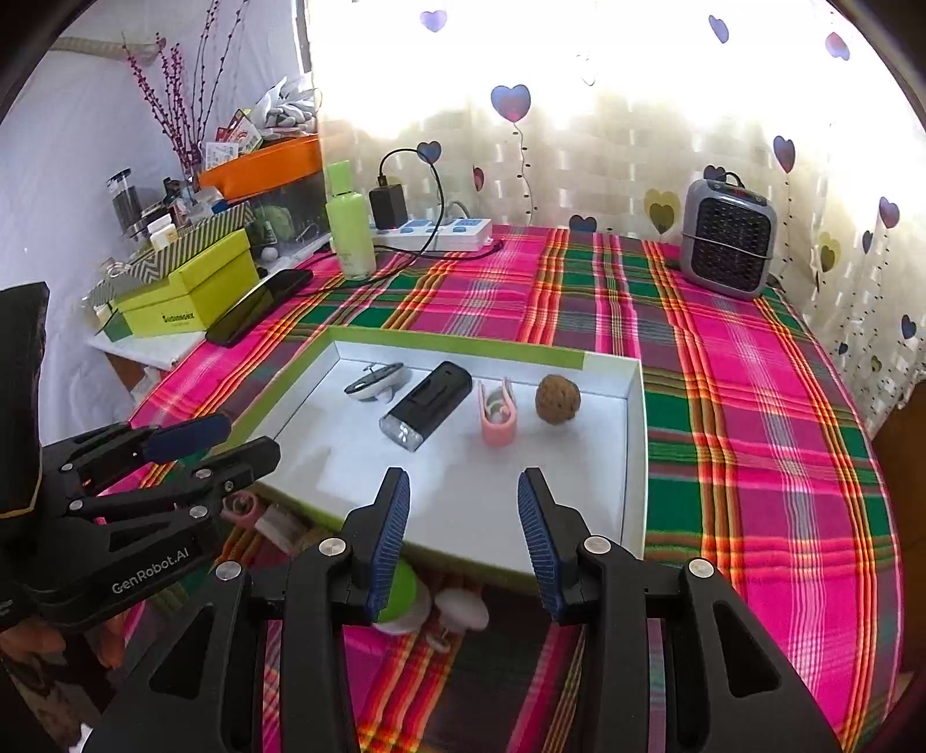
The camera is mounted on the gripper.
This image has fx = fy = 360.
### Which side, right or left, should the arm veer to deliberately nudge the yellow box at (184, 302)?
Left

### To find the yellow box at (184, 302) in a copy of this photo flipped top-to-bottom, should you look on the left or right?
Left

